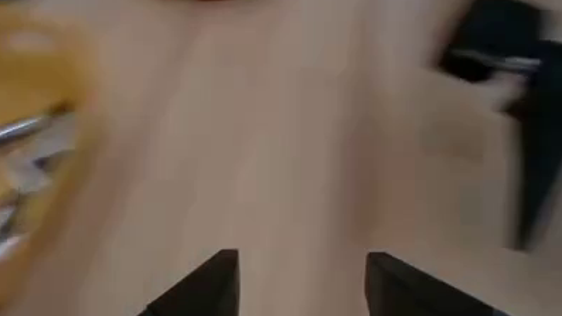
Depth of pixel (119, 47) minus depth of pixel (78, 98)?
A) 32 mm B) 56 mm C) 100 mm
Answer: B
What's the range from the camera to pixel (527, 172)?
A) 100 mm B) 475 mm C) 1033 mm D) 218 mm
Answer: D
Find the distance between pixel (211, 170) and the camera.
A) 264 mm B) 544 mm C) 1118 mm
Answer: A
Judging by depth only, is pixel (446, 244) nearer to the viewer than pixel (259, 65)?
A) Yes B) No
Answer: A
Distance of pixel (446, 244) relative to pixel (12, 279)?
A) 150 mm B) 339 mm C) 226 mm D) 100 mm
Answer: C
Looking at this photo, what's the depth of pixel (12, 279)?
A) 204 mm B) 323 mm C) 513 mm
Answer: A
